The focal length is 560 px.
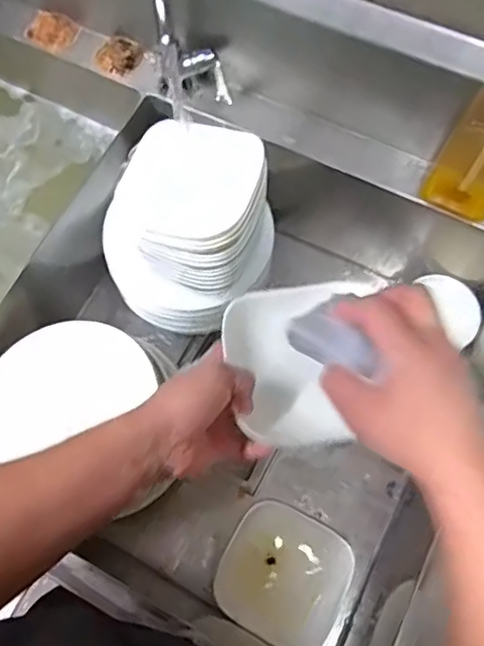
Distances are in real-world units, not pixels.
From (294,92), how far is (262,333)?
0.44 m

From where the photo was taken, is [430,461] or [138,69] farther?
[138,69]

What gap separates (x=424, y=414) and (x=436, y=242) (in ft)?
1.52

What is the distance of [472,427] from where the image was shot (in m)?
0.36

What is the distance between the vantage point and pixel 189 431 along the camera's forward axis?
0.45 m

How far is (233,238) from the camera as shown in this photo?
0.64 meters

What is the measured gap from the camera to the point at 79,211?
0.72 m

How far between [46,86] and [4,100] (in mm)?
83

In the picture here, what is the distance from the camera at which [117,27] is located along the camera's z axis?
0.79 meters

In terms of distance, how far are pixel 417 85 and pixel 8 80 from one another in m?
0.68

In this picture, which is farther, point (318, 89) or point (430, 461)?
point (318, 89)

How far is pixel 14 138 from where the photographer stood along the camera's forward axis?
890 millimetres

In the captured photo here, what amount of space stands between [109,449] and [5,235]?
1.736 ft

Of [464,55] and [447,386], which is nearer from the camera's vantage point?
[447,386]

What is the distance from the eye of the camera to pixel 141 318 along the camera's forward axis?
2.691 feet

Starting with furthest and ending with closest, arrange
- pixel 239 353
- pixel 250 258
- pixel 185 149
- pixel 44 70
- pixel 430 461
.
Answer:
pixel 44 70 → pixel 250 258 → pixel 185 149 → pixel 239 353 → pixel 430 461

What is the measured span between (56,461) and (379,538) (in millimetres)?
500

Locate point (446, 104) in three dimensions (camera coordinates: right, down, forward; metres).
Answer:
(0.244, -0.263, 0.693)

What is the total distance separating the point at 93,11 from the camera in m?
0.79

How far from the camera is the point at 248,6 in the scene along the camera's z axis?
735 millimetres

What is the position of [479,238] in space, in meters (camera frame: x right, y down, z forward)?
(0.305, -0.109, 0.749)

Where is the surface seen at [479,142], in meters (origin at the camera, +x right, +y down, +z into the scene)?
(0.253, -0.194, 0.619)

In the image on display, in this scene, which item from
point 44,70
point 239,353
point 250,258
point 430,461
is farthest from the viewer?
point 44,70
